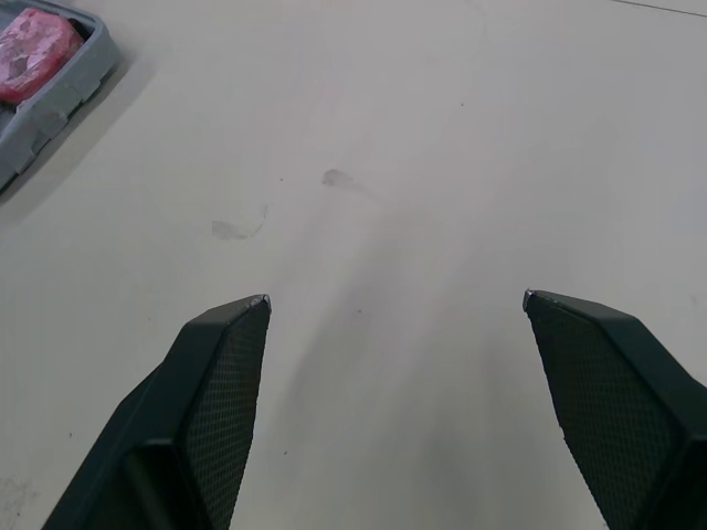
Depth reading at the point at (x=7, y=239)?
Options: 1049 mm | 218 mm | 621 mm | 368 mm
218 mm
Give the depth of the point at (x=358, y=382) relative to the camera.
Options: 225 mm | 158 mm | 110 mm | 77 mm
158 mm
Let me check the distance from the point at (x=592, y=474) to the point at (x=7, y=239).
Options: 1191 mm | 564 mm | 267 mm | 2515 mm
267 mm
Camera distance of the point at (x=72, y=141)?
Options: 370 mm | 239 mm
239 mm
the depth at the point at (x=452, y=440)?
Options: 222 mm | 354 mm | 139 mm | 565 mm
139 mm
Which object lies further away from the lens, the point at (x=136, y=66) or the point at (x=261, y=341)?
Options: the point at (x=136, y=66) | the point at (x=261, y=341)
the point at (x=136, y=66)
